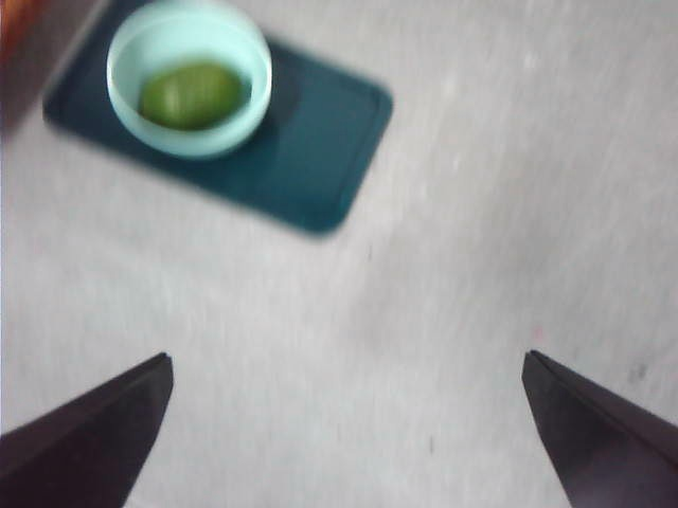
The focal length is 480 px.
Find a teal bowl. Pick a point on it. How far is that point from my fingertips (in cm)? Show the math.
Where the fingertips would meet: at (351, 367), depth ~ 12.3 cm
Teal bowl: at (165, 34), depth ~ 37.4 cm
Ahead = object depth - fingertip depth = 37.4 - 12.3 = 25.1 cm
Right of the fingertips ~ -14.2 cm
Down from the fingertips ~ -20.0 cm
Total distance = sqrt(ahead**2 + right**2 + down**2) = sqrt(25.1**2 + (-14.2)**2 + (-20.0)**2) = 35.1 cm
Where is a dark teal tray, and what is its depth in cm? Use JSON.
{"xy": [300, 169], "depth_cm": 41.6}
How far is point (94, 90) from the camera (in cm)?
40.9
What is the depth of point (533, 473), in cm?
38.8
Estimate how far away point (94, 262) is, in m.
0.380
